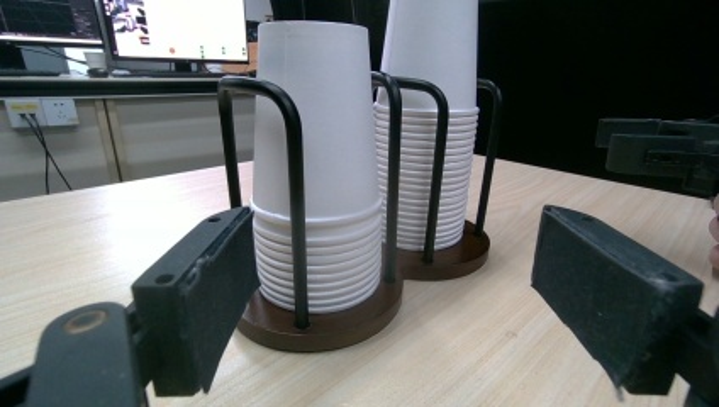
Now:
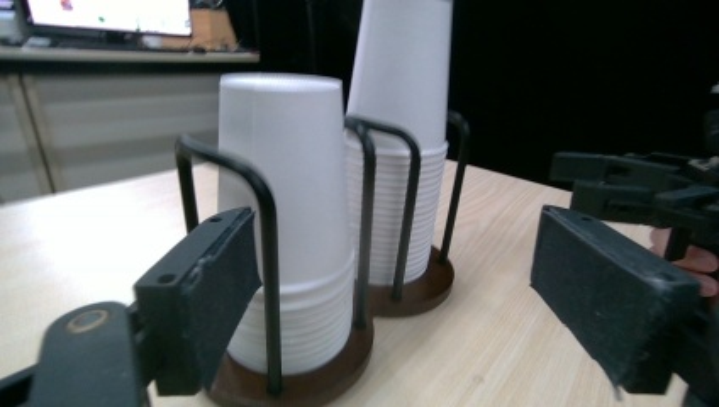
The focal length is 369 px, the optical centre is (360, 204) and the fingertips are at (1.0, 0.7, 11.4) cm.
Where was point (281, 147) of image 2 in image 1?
[309, 79]
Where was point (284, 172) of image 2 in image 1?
[313, 110]
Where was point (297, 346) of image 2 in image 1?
[323, 283]
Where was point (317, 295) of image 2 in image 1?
[344, 231]
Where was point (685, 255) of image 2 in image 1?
out of view
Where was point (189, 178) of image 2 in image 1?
[228, 122]
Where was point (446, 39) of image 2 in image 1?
[476, 0]
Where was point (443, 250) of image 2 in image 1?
[478, 223]
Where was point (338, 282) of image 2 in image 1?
[365, 221]
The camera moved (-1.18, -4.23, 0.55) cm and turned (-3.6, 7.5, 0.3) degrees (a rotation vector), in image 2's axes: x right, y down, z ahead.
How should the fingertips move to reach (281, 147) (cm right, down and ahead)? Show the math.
Same point in image 1: (309, 79)
Lens distortion: small
Without the rotation = (309, 79) rotated by (3.6, -7.5, -0.3) degrees = (256, 49)
Disparity in y = 49 - 147 = -98 px
Pixels from centre = 49 - 204 = -155 px
Depth = (focal length * move down - pixels from centre * move ahead) / disparity = (369 * (-4.23) - (-155) * 0.55) / (-98) = (-1560.87 - (-85.25)) / (-98) = -1475.62 / (-98) = 15.1 cm
Right of the camera = (x - centre x) * depth / focal length = (281 - 360) * 15.1 / 369 = -3.2 cm
Down from the camera = (y - centre y) * depth / focal length = (147 - 204) * 15.1 / 369 = -2.3 cm
From the fingertips = (right, down, depth) - fingertips = (-3.2, -2.3, 15.1) - (1.0, 0.7, 11.4) = (-4.2, -3.0, 3.7) cm
Between the fingers? no
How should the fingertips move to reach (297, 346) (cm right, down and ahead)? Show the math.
Same point in image 1: (323, 283)
Lens distortion: small
Without the rotation = (323, 283) rotated by (3.6, -7.5, -0.3) degrees = (274, 261)
Disparity in y = 261 - 346 = -85 px
Pixels from centre = 261 - 204 = 57 px
Depth = (focal length * move down - pixels from centre * move ahead) / disparity = (369 * (-4.23) - 57 * 0.55) / (-85) = (-1560.87 - 31.35) / (-85) = -1592.22 / (-85) = 18.7 cm
Right of the camera = (x - centre x) * depth / focal length = (297 - 360) * 18.7 / 369 = -3.2 cm
Down from the camera = (y - centre y) * depth / focal length = (346 - 204) * 18.7 / 369 = 7.2 cm
From the fingertips = (right, down, depth) - fingertips = (-3.2, 7.2, 18.7) - (1.0, 0.7, 11.4) = (-4.2, 6.5, 7.3) cm
Between the fingers? no
